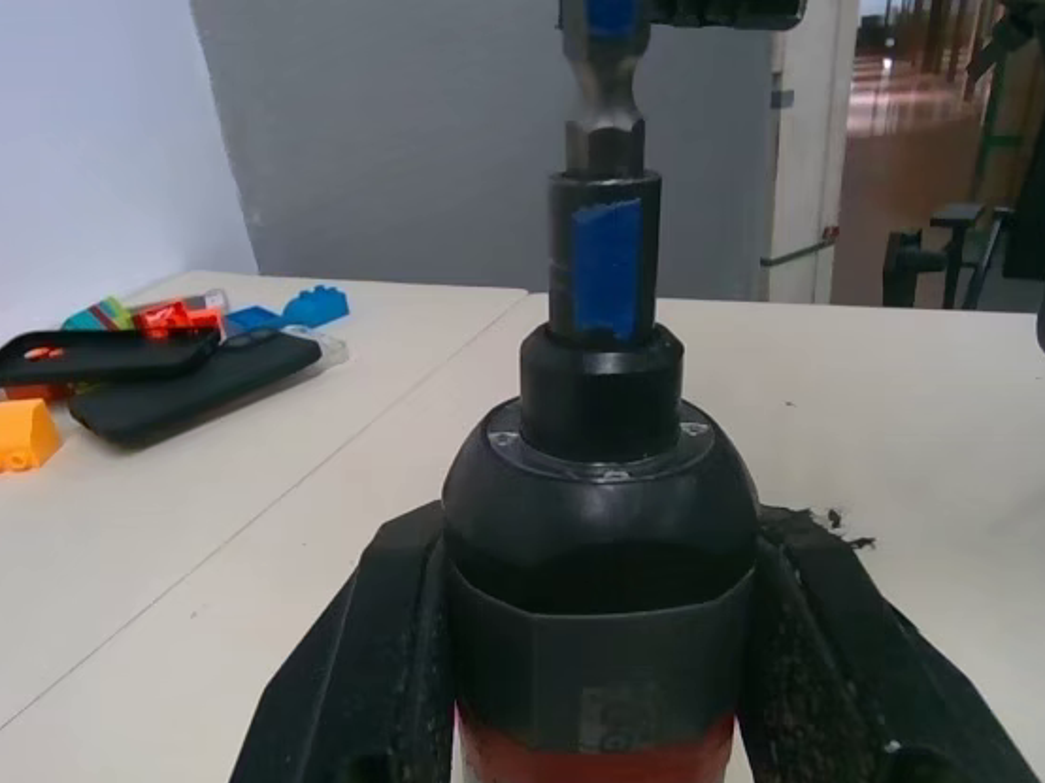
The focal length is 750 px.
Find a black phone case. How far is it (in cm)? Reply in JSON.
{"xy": [127, 414], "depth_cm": 45.3}
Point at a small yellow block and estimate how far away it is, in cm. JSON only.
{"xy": [17, 433], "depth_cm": 43.4}
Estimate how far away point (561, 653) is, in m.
0.071
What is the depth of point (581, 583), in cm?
6.9
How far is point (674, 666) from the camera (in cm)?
7.2
